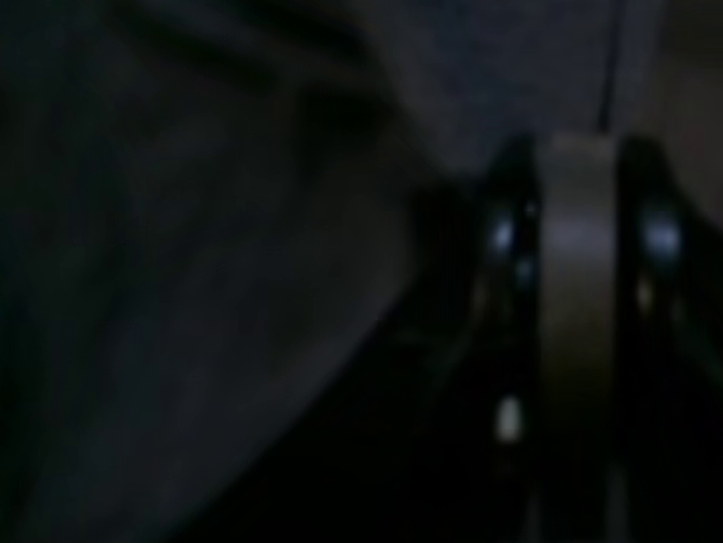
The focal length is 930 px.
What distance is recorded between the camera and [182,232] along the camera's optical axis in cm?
16.0

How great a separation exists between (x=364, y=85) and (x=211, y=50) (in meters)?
0.024

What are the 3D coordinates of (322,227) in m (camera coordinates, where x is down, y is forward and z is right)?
(-0.007, 0.155, -0.005)

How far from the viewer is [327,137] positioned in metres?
0.153

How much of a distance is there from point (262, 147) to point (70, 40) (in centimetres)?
3.2

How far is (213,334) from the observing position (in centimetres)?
16.0

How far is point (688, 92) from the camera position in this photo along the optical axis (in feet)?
0.464

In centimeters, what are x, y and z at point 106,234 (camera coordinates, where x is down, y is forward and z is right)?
(-0.6, 16.3, -3.8)

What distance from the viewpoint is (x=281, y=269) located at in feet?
0.515

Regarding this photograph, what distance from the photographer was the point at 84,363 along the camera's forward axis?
0.542 feet

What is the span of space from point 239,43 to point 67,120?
30 mm

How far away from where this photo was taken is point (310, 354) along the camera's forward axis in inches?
6.21

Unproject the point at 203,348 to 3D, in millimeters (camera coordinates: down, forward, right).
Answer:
(12, 161, -24)

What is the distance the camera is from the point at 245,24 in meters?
0.153

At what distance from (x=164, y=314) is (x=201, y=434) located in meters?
0.021

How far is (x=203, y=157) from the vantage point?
158 millimetres
